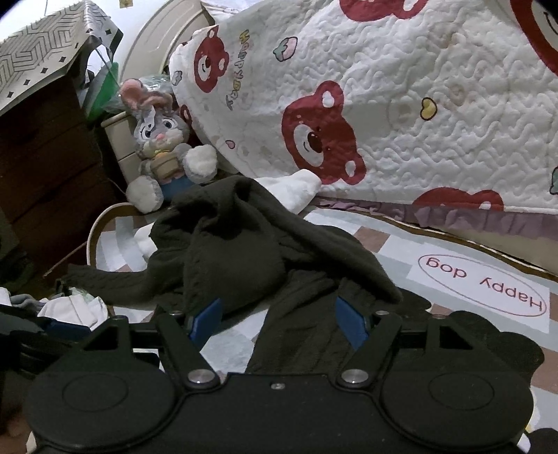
**Which of these is closer to the viewer: point (220, 269) or point (135, 127)?**
Point (220, 269)

**hey which is further back, point (455, 171) or point (137, 84)**
Point (137, 84)

**how far away is point (239, 147) from the camera in this shot
(in centimetres)**
77.1 cm

